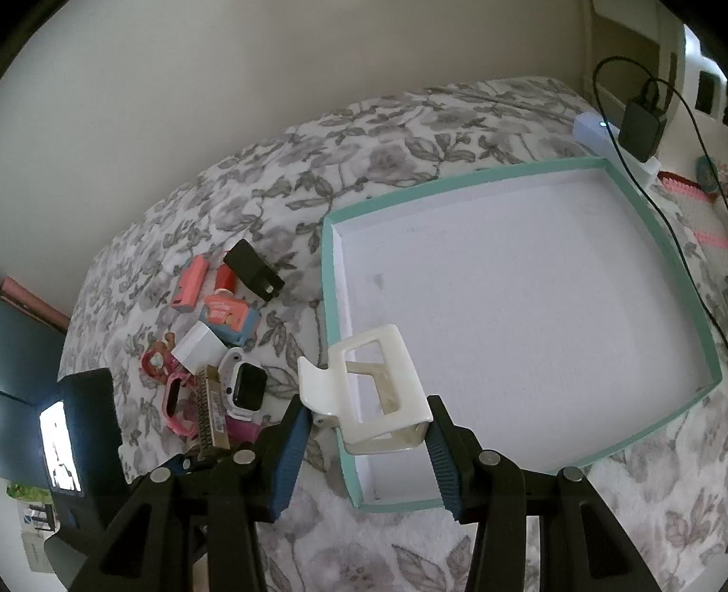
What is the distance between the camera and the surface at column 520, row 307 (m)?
Approximately 0.188 meters
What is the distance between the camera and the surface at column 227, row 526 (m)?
Approximately 0.045 meters
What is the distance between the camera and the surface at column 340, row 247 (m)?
Approximately 0.262 meters
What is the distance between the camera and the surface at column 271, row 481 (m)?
Approximately 0.064 meters
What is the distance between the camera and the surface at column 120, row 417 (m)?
Approximately 0.275 meters
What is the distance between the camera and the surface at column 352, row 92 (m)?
Approximately 0.426 meters
